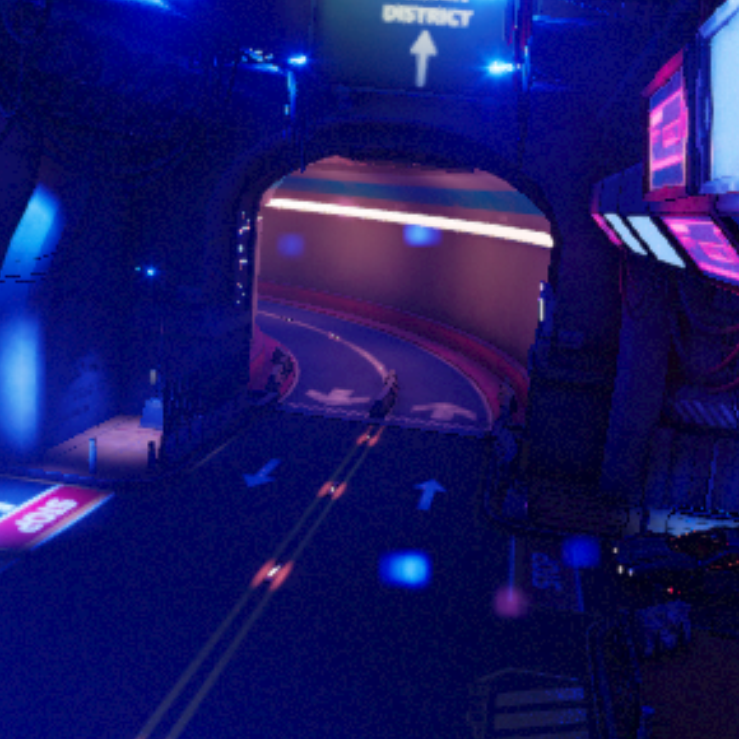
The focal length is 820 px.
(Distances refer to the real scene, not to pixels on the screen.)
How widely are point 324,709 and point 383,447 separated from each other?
16776 mm

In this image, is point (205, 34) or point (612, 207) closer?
point (205, 34)

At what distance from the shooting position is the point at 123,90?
22.0 metres

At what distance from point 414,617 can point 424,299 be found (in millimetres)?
41320

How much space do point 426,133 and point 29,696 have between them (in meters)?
23.5

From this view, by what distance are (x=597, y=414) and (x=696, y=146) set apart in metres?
21.7

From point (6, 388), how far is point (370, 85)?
50.6 ft

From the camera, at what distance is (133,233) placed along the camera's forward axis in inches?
1236

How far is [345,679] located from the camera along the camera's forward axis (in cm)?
1618

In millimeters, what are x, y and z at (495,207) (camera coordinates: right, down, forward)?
(7485, -9423, 47330)

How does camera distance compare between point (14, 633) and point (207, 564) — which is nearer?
point (14, 633)

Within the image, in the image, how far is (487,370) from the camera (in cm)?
4760

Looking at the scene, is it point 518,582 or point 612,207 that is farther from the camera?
point 518,582

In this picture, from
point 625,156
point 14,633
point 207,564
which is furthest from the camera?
point 207,564

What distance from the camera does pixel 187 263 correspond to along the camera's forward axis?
31228 millimetres

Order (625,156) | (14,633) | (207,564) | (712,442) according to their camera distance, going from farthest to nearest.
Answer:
(712,442)
(207,564)
(625,156)
(14,633)

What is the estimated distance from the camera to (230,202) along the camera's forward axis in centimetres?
3282

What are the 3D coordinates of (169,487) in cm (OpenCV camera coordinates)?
(-611, 368, 2562)

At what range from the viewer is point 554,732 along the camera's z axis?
49.0ft

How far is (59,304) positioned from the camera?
27.3m

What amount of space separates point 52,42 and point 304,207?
169 ft

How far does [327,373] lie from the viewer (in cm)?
4379

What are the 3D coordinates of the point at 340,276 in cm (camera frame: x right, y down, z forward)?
(-220, -757, 6701)
